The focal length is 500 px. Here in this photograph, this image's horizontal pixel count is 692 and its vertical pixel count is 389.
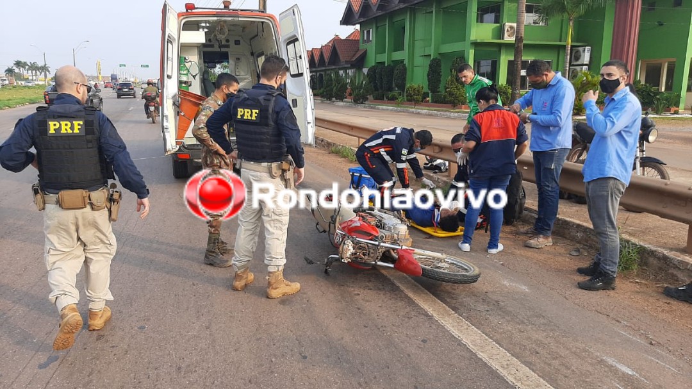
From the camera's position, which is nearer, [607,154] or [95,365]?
[95,365]

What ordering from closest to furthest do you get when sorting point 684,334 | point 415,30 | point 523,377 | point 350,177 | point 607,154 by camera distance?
point 523,377 < point 684,334 < point 607,154 < point 350,177 < point 415,30

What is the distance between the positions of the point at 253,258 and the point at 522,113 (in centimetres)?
325

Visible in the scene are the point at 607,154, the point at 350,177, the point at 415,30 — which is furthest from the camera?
the point at 415,30

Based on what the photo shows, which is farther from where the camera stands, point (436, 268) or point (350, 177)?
point (350, 177)

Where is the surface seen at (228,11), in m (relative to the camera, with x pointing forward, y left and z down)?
(8.38, 1.96, -3.06)

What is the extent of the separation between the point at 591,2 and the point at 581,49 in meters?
4.99

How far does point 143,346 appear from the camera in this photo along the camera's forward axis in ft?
10.7

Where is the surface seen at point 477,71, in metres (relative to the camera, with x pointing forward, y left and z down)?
(31.77, -8.28, -7.78)

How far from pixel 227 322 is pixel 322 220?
1.89m

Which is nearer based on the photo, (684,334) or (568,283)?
(684,334)

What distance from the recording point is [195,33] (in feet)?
30.6

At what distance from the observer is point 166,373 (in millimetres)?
2943

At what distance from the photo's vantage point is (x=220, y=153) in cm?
501

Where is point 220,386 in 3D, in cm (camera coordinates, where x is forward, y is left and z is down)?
(283, 71, 108)

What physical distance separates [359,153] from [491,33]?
26.7m

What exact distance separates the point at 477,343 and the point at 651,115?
2414cm

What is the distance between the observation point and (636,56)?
27641 mm

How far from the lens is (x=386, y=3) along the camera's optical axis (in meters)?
37.1

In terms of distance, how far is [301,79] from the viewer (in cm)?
858

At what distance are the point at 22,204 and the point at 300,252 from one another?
184 inches

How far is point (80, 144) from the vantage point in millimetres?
3242

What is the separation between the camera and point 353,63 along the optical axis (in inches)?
1689
